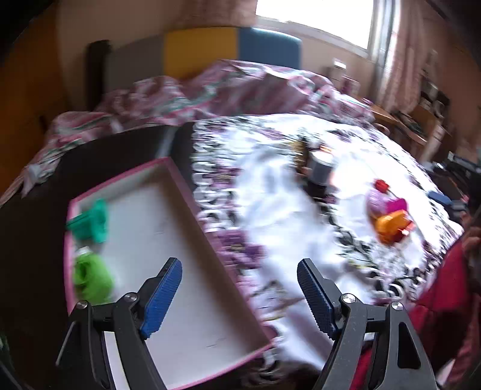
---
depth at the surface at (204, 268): 20 centimetres
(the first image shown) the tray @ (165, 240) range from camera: 22 centimetres
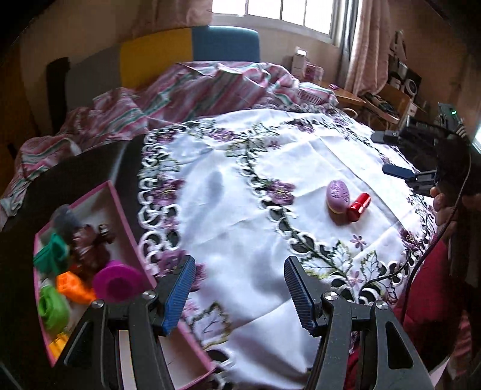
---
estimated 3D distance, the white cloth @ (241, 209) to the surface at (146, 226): 14 centimetres
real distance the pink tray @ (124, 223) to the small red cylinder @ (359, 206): 34 centimetres
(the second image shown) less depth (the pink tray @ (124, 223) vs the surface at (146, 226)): the pink tray @ (124, 223)
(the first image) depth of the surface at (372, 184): 33 centimetres
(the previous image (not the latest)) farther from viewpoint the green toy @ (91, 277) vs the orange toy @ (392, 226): the orange toy
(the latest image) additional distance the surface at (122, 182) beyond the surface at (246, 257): 8 centimetres
